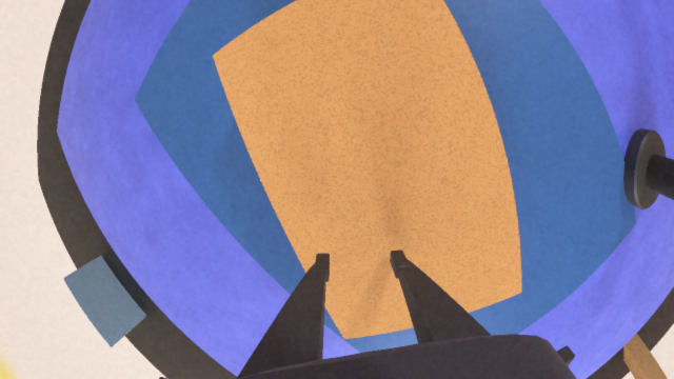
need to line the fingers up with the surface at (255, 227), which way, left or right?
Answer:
left
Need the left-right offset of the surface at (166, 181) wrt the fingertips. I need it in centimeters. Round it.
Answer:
22 centimeters to the left
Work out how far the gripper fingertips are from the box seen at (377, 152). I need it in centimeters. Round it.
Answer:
5 centimeters
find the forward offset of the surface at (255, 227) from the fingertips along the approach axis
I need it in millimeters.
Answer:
103 millimeters
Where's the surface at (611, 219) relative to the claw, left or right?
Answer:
right
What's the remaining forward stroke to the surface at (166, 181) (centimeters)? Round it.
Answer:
13 centimeters
